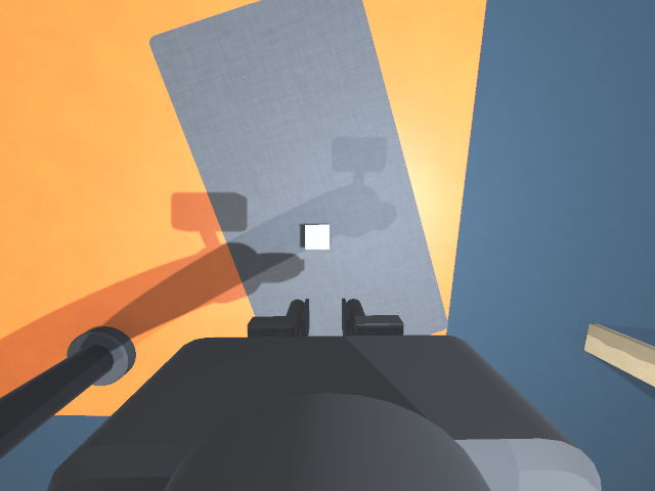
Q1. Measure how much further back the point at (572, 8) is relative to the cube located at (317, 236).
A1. roughly 0.658 m

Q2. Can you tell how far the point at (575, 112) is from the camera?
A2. roughly 1.069 m

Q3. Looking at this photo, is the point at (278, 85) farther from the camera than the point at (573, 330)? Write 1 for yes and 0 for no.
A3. 0

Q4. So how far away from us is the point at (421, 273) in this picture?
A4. roughly 0.403 m

